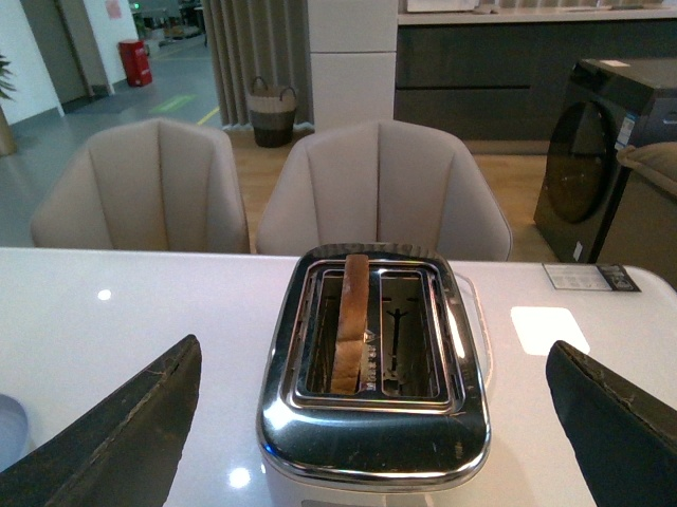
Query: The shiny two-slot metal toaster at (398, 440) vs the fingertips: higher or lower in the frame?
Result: lower
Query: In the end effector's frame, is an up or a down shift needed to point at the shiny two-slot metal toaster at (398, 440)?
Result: down
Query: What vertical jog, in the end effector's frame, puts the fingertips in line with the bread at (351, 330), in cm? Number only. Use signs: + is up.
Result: -11.6
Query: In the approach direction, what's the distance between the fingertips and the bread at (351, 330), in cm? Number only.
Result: 14.8
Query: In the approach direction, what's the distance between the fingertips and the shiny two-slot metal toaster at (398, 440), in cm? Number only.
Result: 8.6
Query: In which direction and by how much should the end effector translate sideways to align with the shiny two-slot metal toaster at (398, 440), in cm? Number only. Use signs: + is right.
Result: 2.8
